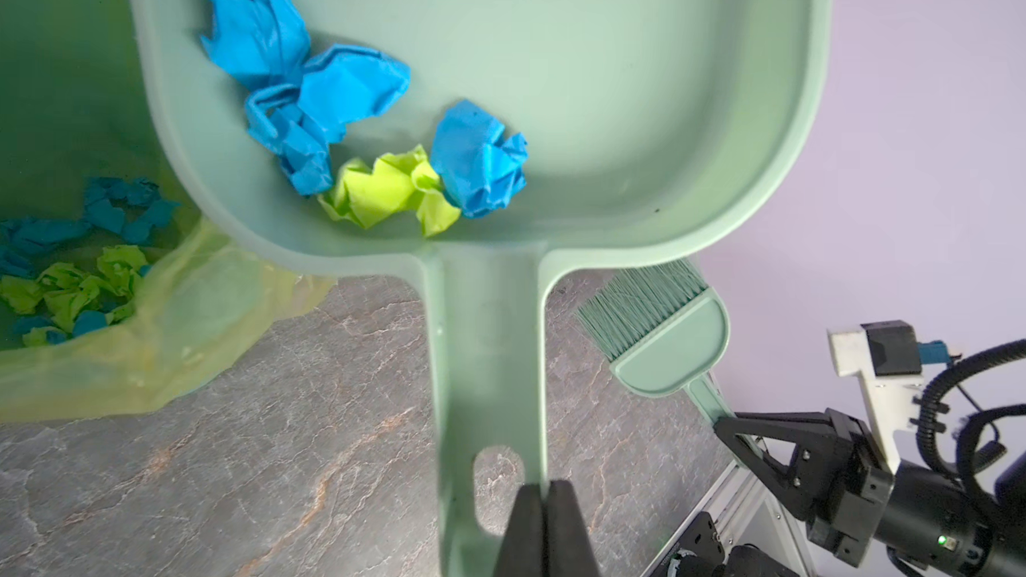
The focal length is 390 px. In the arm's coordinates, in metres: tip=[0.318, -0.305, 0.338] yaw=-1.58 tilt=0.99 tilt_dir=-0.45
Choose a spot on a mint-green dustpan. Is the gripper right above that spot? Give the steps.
Mint-green dustpan: at (605, 98)
Where the gripper would land: (330, 475)
Offset right in the image ≈ 0.007 m
Offset up in the image ≈ 0.104 m
Image right, in the arm's axes = (cos(yaw), sin(yaw)) = (cos(-1.58), sin(-1.58)) = (-0.009, -1.000)
Image up, in the arm's axes = (-sin(yaw), cos(yaw)) = (1.000, -0.009)
Move = offset right × image right + offset up × image up = 0.007 × (-0.009, -1.000) + 0.104 × (1.000, -0.009) = (0.104, -0.008) m
Target = tip + move = (0.318, -0.305) + (0.104, -0.008) = (0.422, -0.313) m
Distance to move = √(0.104² + (-0.008)²) = 0.104 m
Lined up (within 0.02 m)? 0.104 ≥ 0.02, so no
